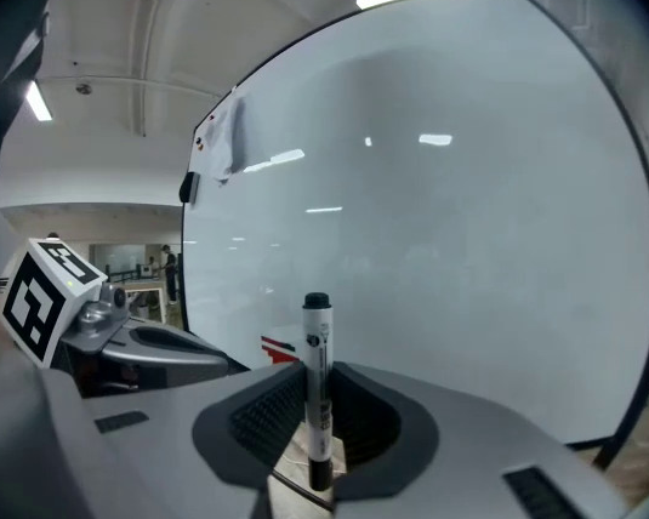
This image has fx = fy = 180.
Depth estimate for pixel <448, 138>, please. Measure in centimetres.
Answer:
19.3
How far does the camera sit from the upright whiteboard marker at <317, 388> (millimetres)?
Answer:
94
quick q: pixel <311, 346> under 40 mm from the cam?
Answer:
No
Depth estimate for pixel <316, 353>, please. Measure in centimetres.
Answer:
9.8
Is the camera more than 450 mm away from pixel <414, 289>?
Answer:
No
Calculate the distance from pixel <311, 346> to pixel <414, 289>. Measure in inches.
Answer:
6.6
